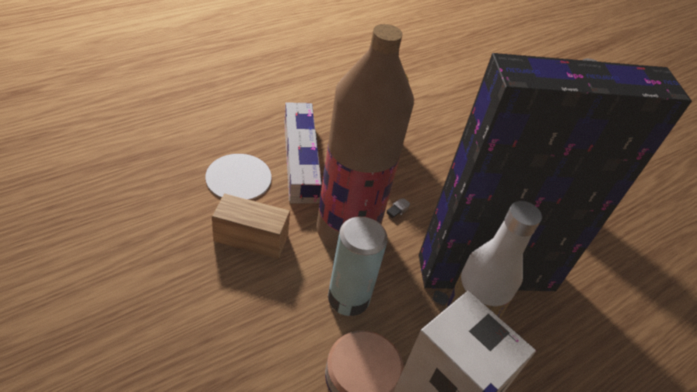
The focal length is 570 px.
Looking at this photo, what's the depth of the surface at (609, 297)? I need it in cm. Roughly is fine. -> 78 centimetres
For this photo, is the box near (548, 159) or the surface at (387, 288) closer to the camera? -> the box near (548, 159)
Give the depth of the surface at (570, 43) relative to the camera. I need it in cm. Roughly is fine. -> 122 centimetres
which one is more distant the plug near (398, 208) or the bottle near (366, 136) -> the plug
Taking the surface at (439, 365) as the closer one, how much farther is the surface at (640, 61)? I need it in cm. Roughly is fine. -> 72 centimetres
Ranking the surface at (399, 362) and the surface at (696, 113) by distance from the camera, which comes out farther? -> the surface at (696, 113)
